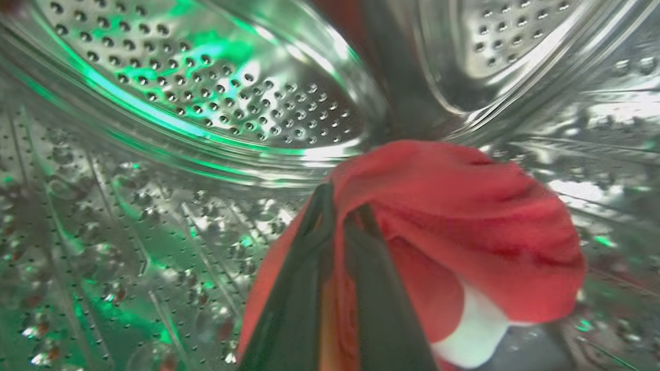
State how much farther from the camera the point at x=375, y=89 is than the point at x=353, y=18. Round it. 5 centimetres.
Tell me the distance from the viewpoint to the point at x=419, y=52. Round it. 27 centimetres.
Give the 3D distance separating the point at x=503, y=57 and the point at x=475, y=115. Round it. 6 centimetres.
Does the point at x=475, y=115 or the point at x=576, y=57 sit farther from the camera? The point at x=475, y=115.
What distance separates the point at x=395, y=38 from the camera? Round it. 26 centimetres.
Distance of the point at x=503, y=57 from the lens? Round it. 26 centimetres.
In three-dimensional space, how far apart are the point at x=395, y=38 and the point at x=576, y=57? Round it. 15 centimetres.
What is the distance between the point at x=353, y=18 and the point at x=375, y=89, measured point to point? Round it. 7 centimetres.
